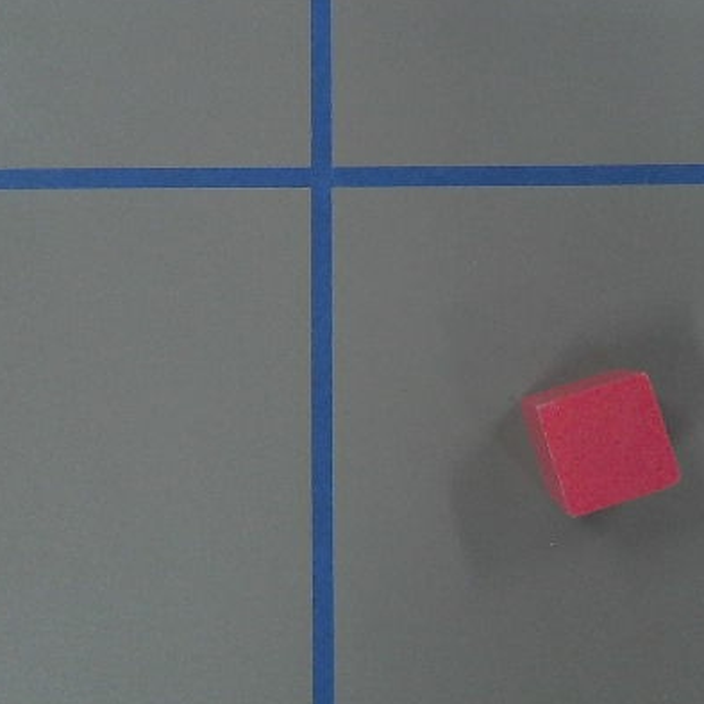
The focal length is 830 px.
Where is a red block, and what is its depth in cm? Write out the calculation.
Location: (599, 440)
Endpoints: (539, 460), (662, 421)
Span in pixels = √((662 − 539)² + (460 − 421)²) = 129 px
Real span ≈ 5.5 cm
Depth = focal length × real span / span in pixels = 830 × 5.5 / 129 = 35.4 cm
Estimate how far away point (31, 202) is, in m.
0.405
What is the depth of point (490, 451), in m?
0.401
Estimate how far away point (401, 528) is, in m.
0.398
